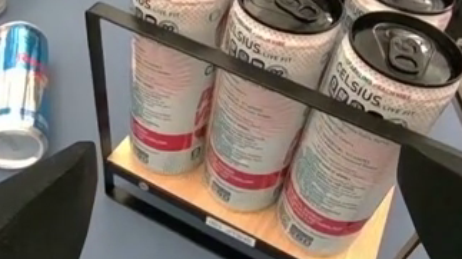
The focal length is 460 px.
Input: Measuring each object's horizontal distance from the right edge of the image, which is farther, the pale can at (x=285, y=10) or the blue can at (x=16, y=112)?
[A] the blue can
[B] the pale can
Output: A
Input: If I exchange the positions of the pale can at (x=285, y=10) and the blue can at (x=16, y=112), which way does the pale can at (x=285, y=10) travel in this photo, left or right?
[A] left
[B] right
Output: A
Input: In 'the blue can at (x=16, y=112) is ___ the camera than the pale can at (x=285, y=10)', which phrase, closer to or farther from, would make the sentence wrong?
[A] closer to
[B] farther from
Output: A
